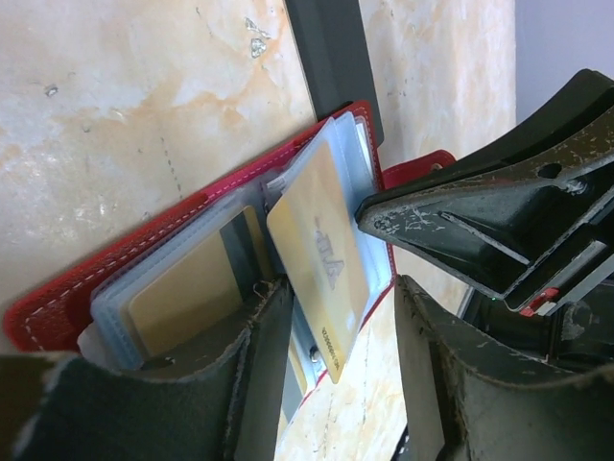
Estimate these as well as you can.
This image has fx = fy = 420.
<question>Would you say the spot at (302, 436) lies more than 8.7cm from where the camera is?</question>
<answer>Yep</answer>
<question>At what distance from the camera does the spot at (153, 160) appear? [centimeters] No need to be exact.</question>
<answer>11cm</answer>
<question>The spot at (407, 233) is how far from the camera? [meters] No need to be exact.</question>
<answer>0.18m</answer>
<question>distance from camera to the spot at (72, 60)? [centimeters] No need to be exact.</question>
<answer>10cm</answer>
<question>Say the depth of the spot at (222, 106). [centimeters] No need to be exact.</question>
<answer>13cm</answer>
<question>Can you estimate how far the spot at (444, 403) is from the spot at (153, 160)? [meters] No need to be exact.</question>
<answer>0.09m</answer>
